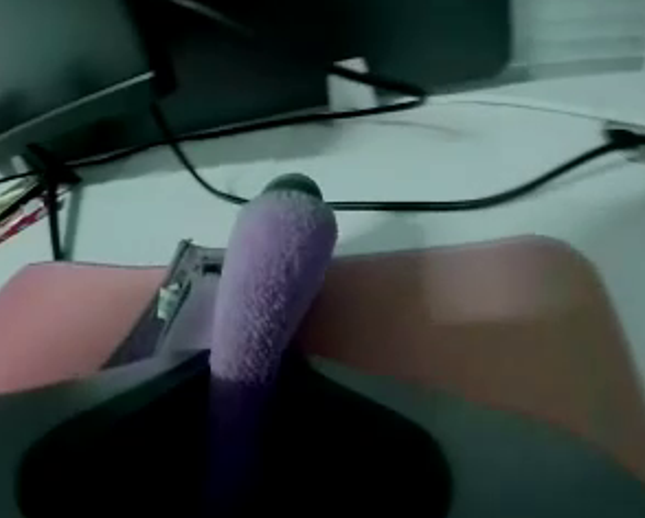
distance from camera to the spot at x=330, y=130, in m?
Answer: It's about 0.314 m away.
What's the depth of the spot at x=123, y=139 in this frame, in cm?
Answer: It's 38.6 cm away.
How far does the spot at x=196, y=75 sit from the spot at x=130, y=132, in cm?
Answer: I get 14.9 cm.
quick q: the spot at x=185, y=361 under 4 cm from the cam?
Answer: No
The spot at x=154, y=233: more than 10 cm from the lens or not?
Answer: Yes
